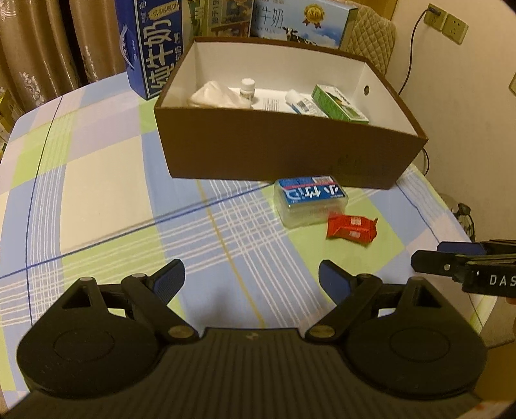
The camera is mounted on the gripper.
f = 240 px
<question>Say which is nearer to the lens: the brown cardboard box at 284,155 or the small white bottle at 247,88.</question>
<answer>brown cardboard box</answer>
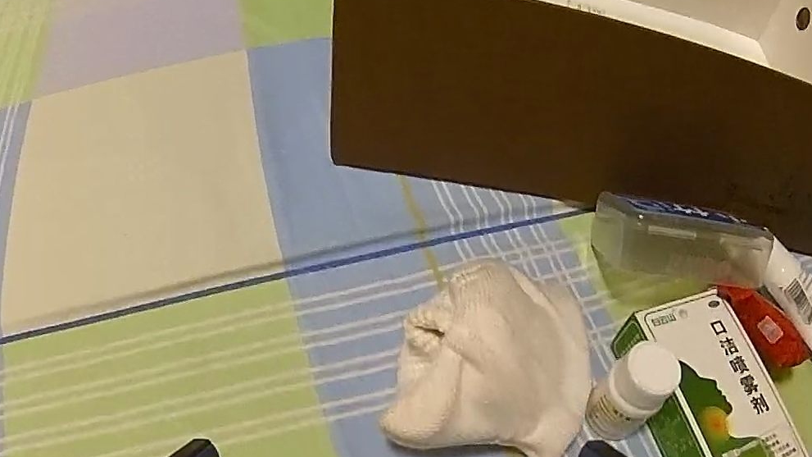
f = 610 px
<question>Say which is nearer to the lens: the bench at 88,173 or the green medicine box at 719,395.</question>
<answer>green medicine box</answer>
